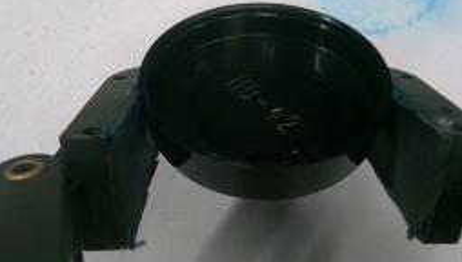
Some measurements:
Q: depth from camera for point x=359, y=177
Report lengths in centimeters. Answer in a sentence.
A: It's roughly 12.6 cm from the lens.
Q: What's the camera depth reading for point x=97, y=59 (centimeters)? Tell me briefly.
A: Looks like 16.6 cm.
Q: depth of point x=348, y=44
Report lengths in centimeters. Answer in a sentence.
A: Point x=348, y=44 sits about 9.0 cm away.
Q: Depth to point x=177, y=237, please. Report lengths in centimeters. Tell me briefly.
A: Looks like 12.9 cm.
